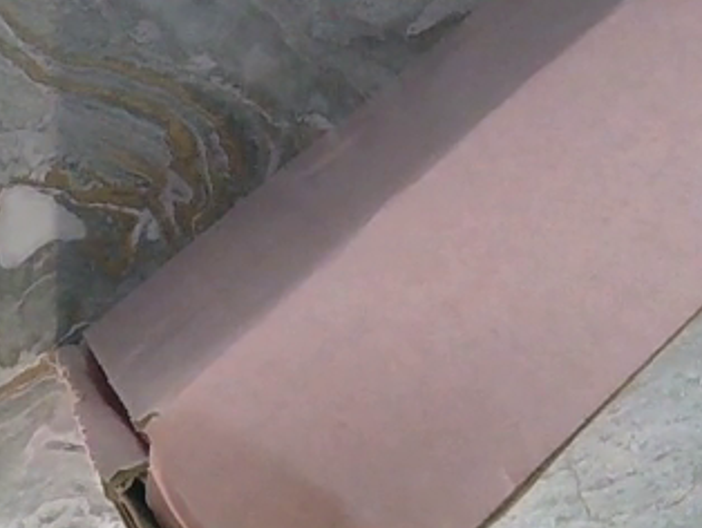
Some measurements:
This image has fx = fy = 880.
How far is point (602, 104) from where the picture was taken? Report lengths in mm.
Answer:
About 96 mm.
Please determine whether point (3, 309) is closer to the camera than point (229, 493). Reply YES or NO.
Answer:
NO
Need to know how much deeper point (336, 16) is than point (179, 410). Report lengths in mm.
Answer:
That's about 141 mm.
